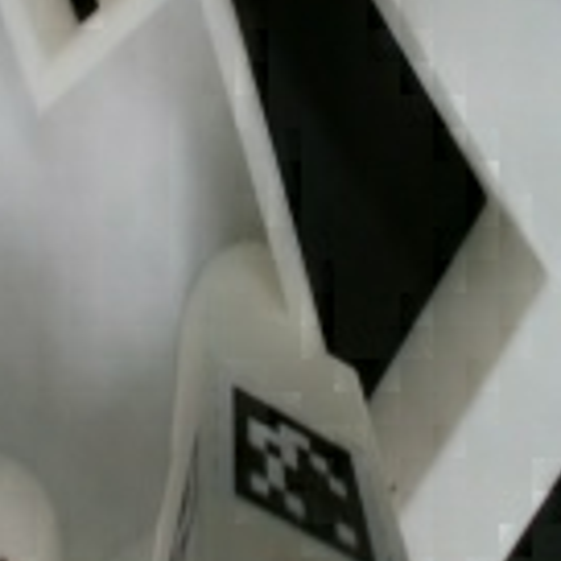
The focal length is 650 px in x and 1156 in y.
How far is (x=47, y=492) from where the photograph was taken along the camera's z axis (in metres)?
0.154

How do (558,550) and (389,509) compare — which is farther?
(558,550)

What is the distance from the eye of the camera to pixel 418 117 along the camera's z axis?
14.9 cm

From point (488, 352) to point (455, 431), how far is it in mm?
11

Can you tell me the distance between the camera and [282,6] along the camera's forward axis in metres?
0.141

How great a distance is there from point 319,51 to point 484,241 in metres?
0.044

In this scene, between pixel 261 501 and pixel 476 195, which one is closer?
pixel 261 501

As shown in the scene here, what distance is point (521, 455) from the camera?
13.4 centimetres

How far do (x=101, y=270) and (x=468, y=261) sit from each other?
8.4 cm

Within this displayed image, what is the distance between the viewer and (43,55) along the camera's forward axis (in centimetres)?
11.2

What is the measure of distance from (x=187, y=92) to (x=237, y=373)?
1.93 inches

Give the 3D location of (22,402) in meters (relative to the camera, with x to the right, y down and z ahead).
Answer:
(-0.060, 0.016, 0.149)

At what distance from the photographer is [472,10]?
0.116m

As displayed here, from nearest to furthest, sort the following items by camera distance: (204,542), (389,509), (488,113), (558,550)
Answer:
(204,542), (389,509), (488,113), (558,550)

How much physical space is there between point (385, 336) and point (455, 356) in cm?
2.1

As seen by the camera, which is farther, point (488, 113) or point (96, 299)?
point (96, 299)

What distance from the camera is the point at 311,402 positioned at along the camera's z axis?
0.109 meters

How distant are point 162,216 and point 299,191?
0.102 ft

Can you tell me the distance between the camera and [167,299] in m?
0.148

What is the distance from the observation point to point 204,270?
0.147 metres

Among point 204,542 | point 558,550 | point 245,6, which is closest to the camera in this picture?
point 204,542

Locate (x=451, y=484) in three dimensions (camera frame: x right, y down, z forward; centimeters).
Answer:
(3.4, 2.3, 13.3)

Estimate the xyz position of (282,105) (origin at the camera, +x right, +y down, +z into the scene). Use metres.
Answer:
(0.000, -0.022, 0.145)
